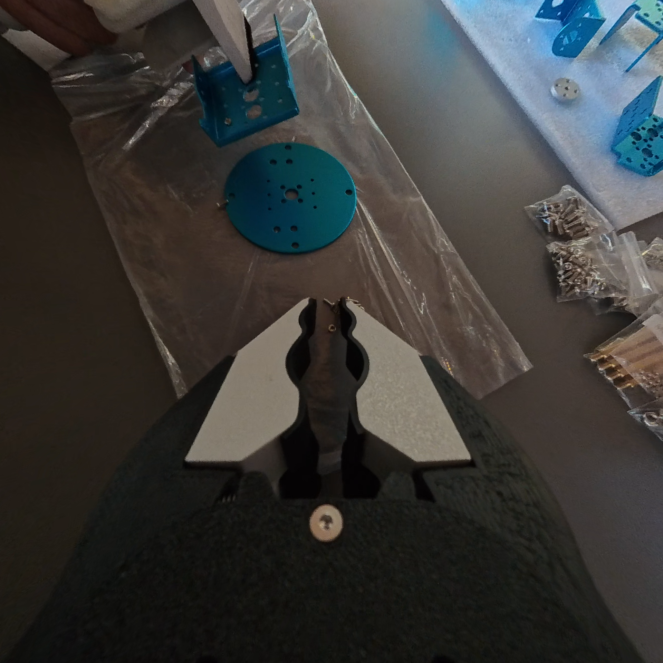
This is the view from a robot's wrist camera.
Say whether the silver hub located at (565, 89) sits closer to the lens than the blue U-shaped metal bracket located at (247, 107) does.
No.
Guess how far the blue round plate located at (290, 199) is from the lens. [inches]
6.8 in.
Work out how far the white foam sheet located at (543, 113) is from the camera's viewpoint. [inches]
7.9 in.
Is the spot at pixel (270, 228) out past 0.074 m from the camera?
Yes.
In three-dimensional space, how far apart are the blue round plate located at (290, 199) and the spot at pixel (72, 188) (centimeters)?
12.6 cm.
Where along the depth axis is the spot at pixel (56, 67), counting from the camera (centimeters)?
18.3 cm.
